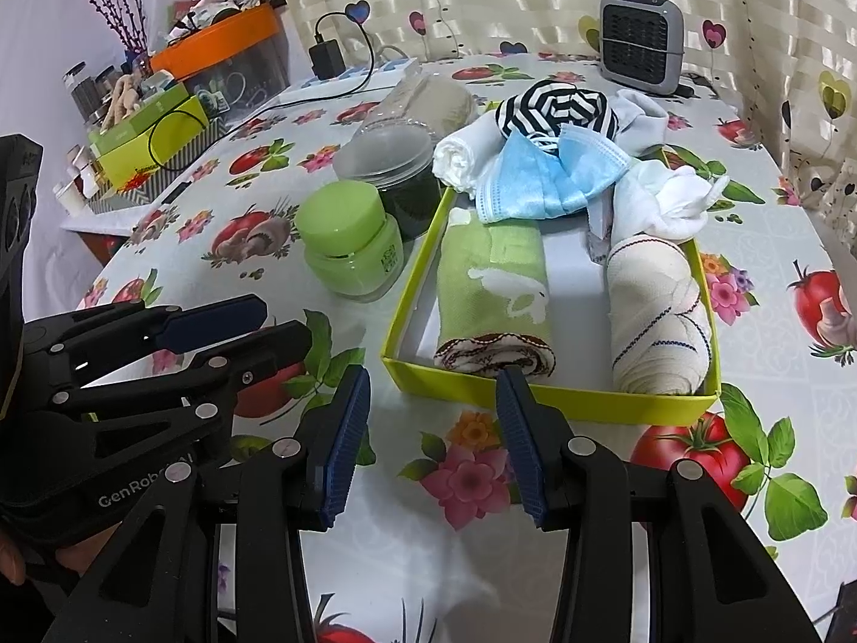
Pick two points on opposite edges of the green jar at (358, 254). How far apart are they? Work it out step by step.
Physical size ~ 7.5 cm
Endpoints: (320, 189), (382, 295)
Size in the image = sqrt((382 - 320)**2 + (295 - 189)**2) = 123 px
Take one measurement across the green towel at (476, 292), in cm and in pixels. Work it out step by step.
Physical size ~ 5.4 cm
Endpoints: (438, 291), (548, 294)
Size in the image = sqrt((548 - 438)**2 + (294 - 291)**2) = 110 px
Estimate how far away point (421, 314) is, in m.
0.204
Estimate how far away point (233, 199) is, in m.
0.381
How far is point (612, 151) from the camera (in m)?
0.168
